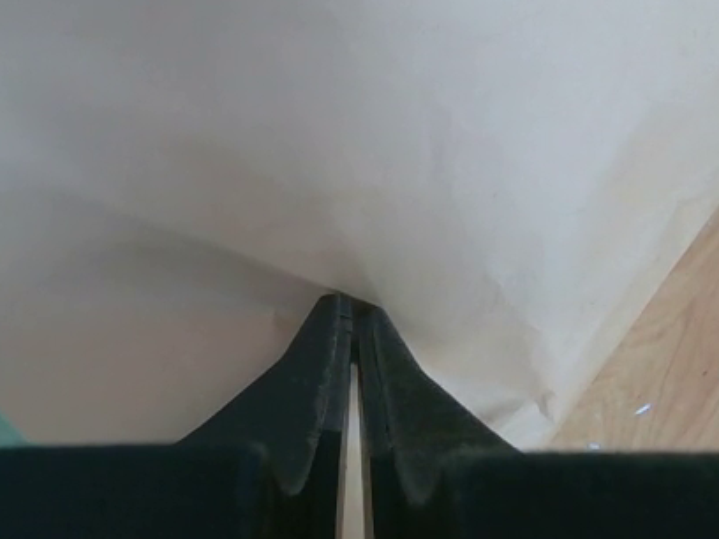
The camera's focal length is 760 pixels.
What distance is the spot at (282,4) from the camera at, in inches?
4.7
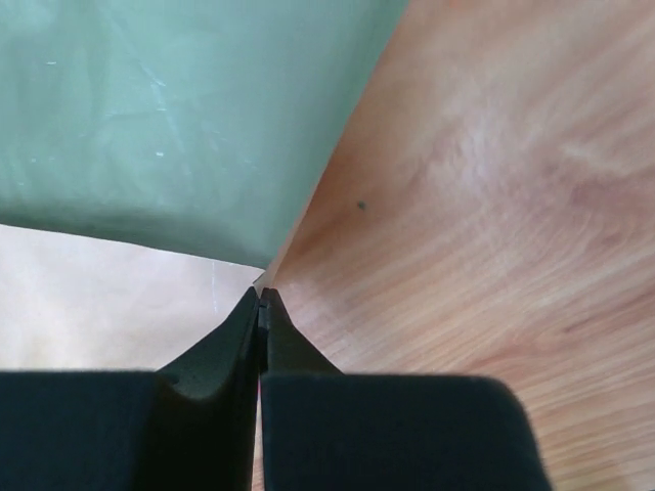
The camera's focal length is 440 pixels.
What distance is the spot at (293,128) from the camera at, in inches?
6.5
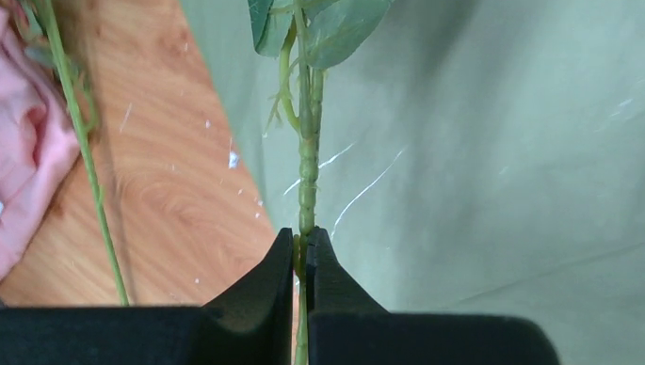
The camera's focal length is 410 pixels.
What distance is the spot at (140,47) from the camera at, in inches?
10.6
